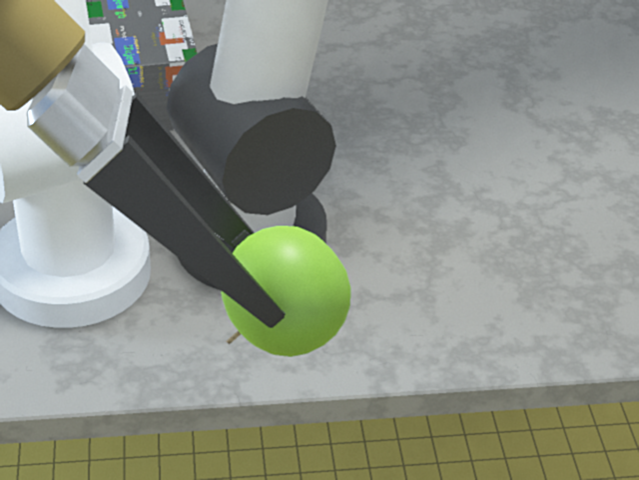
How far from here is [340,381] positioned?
1.077 meters

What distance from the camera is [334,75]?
1416 millimetres

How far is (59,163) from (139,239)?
150 mm

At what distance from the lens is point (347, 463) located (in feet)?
6.479

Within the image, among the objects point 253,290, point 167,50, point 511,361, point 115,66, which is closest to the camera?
point 253,290

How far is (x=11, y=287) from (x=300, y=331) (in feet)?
1.694

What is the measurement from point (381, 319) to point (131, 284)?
0.214m

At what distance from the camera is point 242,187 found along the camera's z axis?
107.4 centimetres

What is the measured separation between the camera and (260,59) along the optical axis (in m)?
1.037

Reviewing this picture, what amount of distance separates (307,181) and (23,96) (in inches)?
20.37

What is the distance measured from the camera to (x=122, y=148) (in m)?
0.591

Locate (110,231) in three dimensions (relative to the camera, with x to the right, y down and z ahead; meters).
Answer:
(-0.176, -0.007, 1.118)

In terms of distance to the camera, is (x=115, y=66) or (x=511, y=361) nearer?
(x=115, y=66)

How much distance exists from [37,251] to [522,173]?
0.479m

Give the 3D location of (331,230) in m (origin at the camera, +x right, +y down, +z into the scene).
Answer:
(0.011, -0.009, 1.221)

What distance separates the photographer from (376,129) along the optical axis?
4.408ft

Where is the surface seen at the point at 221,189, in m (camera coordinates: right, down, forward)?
(-0.080, -0.041, 1.081)

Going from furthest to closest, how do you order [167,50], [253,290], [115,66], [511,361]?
[167,50]
[511,361]
[115,66]
[253,290]

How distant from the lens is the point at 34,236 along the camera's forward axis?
3.573 ft

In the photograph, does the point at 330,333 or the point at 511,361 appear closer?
the point at 330,333

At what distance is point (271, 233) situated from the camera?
66.0cm
